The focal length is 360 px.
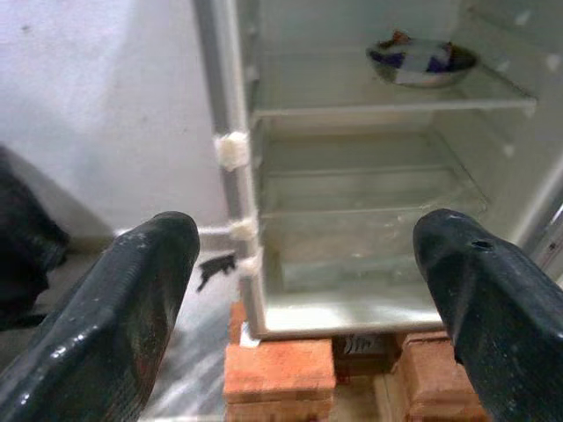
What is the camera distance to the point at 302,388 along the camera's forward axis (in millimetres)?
634

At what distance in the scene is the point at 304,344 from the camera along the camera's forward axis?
0.686 m

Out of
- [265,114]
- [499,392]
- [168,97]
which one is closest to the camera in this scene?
[499,392]

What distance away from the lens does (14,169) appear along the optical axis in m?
0.902

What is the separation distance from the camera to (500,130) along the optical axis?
53.6 centimetres

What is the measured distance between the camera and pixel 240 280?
21.60 inches

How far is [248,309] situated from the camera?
0.610 metres

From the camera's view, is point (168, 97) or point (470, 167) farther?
point (168, 97)

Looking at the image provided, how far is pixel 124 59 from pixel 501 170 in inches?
29.14

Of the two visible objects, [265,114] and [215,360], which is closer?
[265,114]

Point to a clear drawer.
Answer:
(361,219)

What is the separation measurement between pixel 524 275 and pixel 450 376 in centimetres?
69.2

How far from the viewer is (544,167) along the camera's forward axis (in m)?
0.465

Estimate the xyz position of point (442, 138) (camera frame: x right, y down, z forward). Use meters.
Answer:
(0.316, -0.147, 0.715)

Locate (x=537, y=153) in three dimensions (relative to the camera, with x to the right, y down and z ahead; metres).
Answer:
(0.336, -0.077, 0.472)

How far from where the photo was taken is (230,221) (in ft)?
1.473

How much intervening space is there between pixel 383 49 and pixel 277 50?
18.6cm

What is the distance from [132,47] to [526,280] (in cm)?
82.5
